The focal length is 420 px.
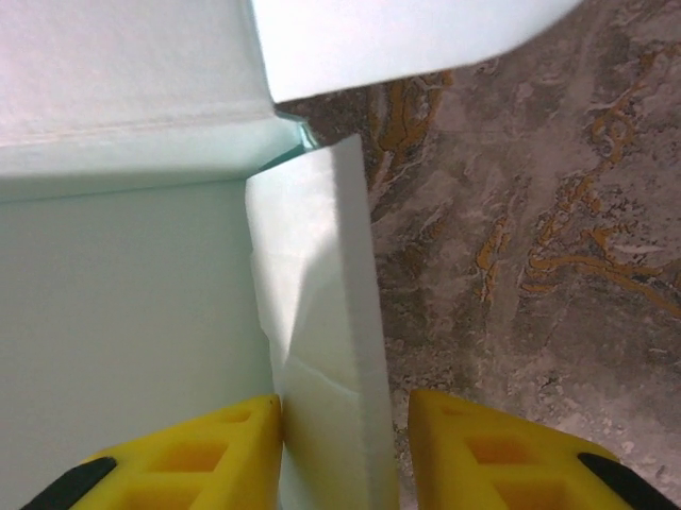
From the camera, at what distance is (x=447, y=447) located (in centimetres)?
6.6

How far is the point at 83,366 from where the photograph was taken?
107 mm

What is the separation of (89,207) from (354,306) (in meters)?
0.078

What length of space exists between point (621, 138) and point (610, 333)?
0.047 metres

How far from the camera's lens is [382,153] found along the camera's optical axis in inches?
3.92

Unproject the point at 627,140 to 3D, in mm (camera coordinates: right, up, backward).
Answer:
(66, 27, -96)

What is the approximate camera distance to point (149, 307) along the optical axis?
10.5 cm

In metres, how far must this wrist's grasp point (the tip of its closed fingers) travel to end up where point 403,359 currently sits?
0.021

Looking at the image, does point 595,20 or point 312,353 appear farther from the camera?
point 595,20

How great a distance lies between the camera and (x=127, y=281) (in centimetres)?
10.4

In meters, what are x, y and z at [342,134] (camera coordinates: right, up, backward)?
(0.000, 0.029, -0.100)

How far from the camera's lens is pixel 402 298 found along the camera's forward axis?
0.340 ft

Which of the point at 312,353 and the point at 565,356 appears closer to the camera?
the point at 312,353

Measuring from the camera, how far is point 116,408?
10.8 centimetres

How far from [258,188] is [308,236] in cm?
2.4

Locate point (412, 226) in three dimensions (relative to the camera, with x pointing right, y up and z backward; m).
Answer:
(0.017, 0.007, -0.101)

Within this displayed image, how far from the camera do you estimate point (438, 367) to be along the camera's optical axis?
4.15 inches

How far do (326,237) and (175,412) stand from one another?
2.98 inches

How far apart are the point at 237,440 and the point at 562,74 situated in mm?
103

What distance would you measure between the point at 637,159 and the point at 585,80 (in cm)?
2.2

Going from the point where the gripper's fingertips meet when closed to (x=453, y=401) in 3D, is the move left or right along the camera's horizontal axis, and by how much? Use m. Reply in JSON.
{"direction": "right", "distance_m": 0.022}

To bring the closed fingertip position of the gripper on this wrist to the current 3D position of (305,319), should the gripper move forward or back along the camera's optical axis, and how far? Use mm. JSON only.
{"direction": "back", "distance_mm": 21}

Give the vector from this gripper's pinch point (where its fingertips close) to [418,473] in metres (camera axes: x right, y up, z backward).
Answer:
(0.015, -0.010, 0.007)

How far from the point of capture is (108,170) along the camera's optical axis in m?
0.076
